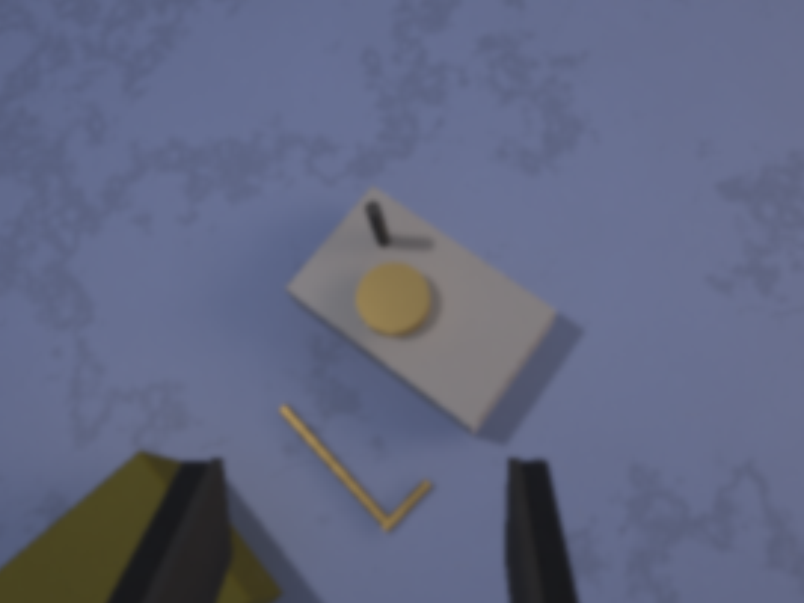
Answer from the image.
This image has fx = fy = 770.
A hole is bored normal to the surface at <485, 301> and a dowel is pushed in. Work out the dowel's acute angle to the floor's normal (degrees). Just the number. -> 0
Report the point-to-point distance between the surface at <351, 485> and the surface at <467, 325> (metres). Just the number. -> 0.06
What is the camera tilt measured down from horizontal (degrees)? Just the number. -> 72
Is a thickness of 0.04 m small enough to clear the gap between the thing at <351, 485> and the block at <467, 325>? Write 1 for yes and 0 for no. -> 0
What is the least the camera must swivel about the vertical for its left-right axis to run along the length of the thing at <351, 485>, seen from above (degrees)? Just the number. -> 47
